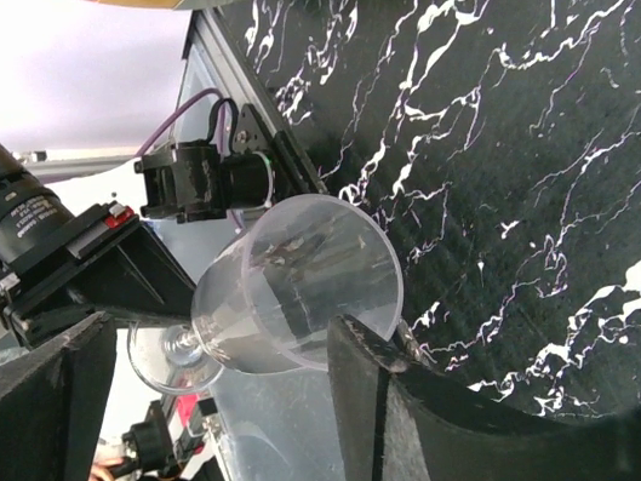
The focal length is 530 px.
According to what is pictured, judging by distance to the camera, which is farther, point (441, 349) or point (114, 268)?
point (441, 349)

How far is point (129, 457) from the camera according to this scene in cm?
105.1

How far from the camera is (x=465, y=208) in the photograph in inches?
15.17

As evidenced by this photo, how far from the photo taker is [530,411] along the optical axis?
36.2 cm

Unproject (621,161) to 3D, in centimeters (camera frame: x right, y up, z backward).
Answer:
(15.5, 4.1, -29.8)

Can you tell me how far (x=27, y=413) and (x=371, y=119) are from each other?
41.1cm

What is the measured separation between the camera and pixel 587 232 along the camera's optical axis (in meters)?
0.317

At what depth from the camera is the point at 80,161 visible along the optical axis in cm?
83.5

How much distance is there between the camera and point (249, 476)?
800 mm

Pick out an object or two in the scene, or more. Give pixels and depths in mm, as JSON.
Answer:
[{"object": "bowl", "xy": [302, 284], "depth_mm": 162}]

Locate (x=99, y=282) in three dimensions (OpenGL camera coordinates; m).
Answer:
(-0.137, -0.026, -0.309)

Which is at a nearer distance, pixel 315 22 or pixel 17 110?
pixel 315 22

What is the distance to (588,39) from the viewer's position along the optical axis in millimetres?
304

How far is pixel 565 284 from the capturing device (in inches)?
13.05

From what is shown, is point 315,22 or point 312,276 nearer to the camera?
point 312,276

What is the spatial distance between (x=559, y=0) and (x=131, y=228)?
11.02 inches

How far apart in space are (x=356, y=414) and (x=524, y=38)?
0.979 feet

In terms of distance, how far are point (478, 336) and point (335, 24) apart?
294 millimetres
